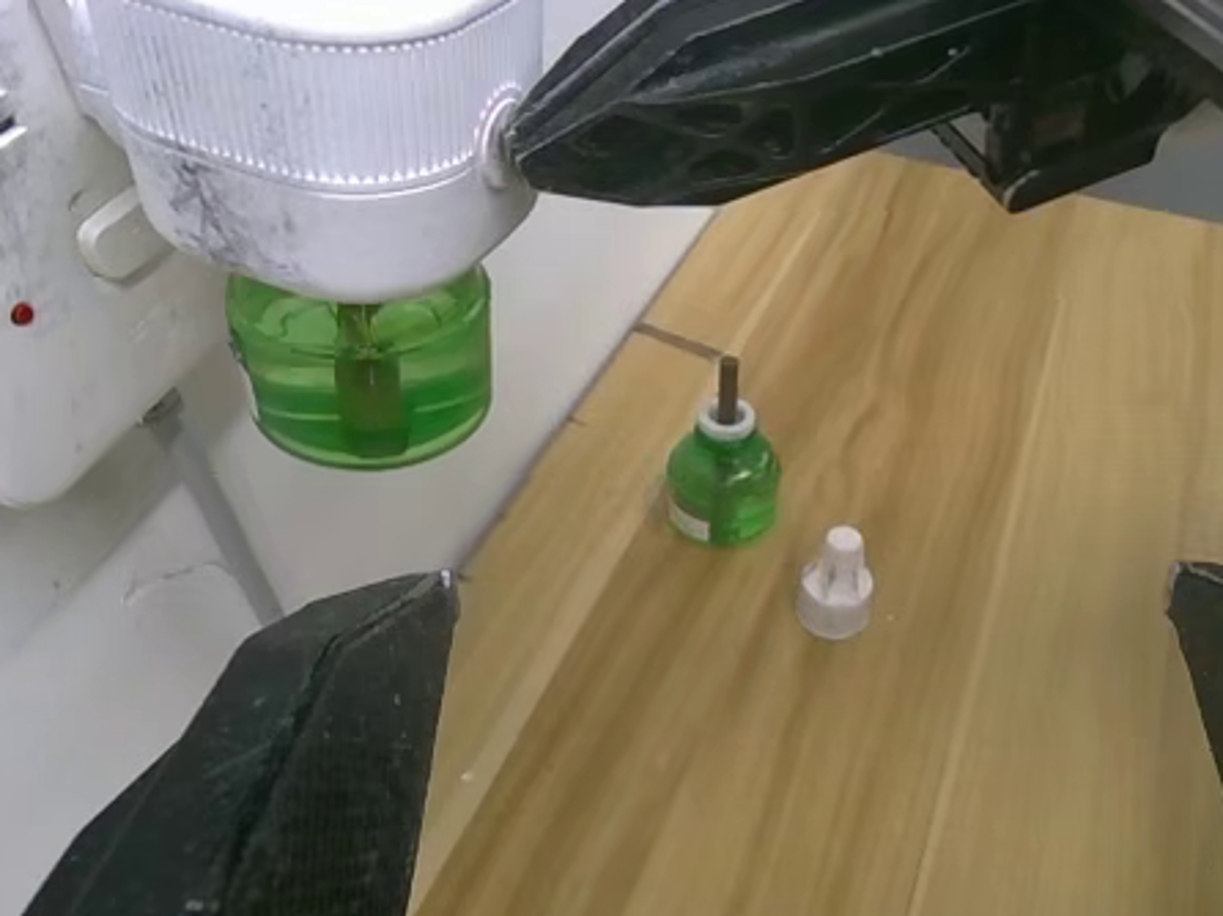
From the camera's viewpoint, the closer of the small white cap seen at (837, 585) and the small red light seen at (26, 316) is the small red light.
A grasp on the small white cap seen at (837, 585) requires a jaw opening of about 2.6 cm.
